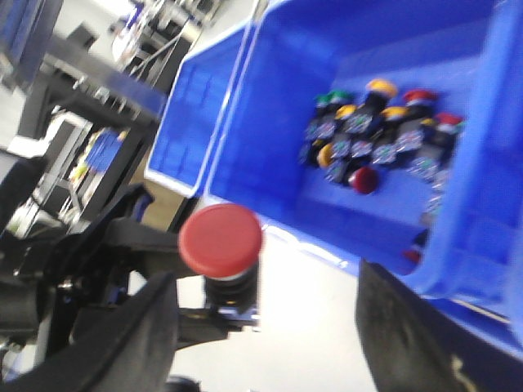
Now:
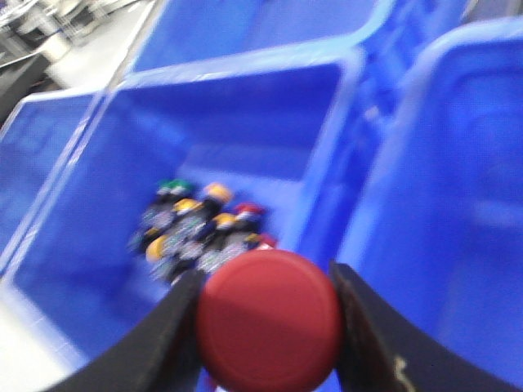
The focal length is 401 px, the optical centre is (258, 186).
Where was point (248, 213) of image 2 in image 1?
[418, 100]
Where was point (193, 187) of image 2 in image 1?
[350, 96]
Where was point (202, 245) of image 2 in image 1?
[371, 143]
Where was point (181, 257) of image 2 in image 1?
[352, 156]
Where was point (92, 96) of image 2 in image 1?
[243, 30]
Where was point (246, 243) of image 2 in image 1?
[421, 129]
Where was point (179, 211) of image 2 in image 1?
[342, 117]
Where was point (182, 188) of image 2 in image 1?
[339, 98]
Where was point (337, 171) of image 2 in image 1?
out of view
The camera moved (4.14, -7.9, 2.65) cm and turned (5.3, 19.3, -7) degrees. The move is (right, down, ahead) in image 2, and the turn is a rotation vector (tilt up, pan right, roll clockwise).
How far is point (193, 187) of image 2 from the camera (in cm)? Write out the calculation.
Same point in image 1: (350, 96)
Lens distortion: small
Corrected for the turn = (350, 96) rotated by (-5.3, -19.3, 7) degrees = (221, 139)
Parallax in y = 139 - 187 = -48 px
Pixels from centre = 139 - 186 = -47 px
Depth = (focal length * move down - pixels from centre * move ahead) / parallax = (401 * (-7.9) - (-47) * 2.65) / (-48) = (-3167.9 - (-124.55)) / (-48) = -3043.35 / (-48) = 63.4 cm
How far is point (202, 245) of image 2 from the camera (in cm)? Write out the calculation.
Same point in image 1: (371, 143)
Lens distortion: small
Corrected for the turn = (371, 143) rotated by (-5.3, -19.3, 7) degrees = (235, 187)
Parallax in y = 187 - 245 = -58 px
Pixels from centre = 187 - 186 = 1 px
Depth = (focal length * move down - pixels from centre * move ahead) / parallax = (401 * (-7.9) - 1 * 2.65) / (-58) = (-3167.9 - 2.65) / (-58) = -3170.55 / (-58) = 54.7 cm
